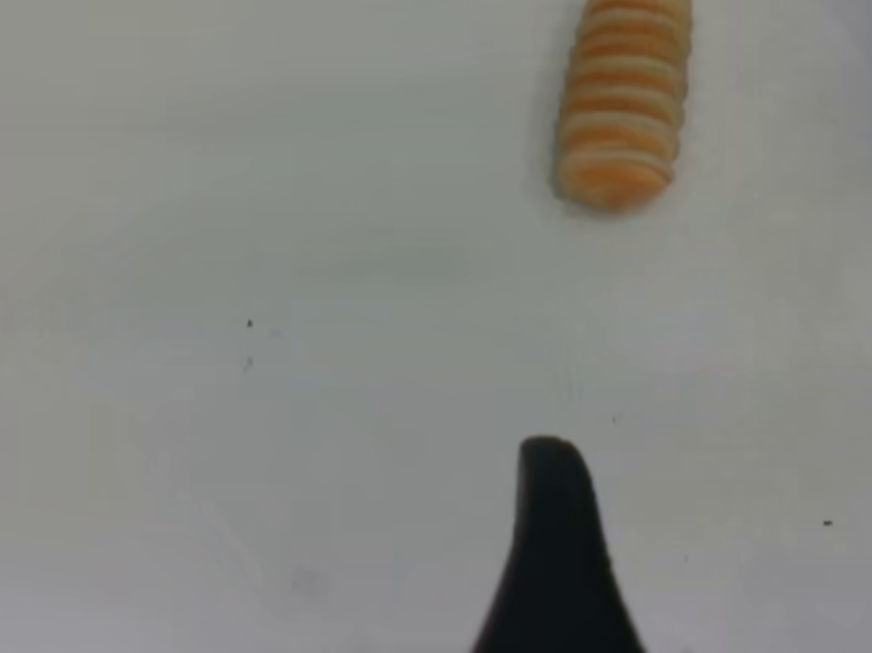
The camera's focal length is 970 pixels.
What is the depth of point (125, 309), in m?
0.510
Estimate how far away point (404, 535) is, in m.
0.461
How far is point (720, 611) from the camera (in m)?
0.444
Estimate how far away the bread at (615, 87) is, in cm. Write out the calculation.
True span ≈ 6.2 cm
Endpoints: (566, 81), (684, 96)
Span in the image = sqrt((684 - 566)^2 + (96 - 81)^2) = 119 px
Depth = focal length * true span / span in the image = 970 * 6.2 / 119 = 50.5 cm
